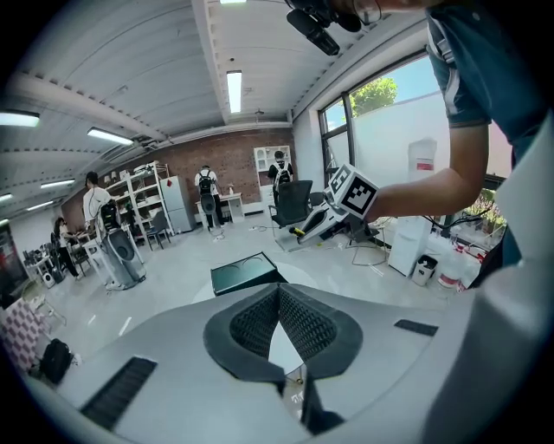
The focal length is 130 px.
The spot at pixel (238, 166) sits 12.4 ft from the camera.
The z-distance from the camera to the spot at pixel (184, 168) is 11.0 ft.
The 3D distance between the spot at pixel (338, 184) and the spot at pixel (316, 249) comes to 6.2 ft.
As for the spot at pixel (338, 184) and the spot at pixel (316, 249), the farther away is the spot at pixel (316, 249).
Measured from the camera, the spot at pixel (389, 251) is 5.2 ft away.
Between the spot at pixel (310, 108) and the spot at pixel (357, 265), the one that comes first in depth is the spot at pixel (357, 265).
